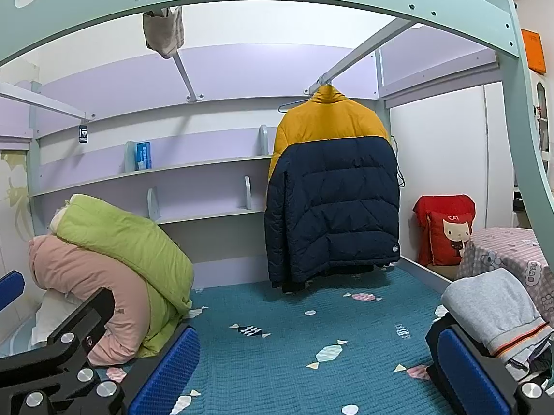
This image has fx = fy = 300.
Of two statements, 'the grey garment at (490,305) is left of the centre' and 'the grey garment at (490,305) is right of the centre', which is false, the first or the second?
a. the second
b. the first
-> b.
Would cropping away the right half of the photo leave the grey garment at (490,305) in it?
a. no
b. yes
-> a.
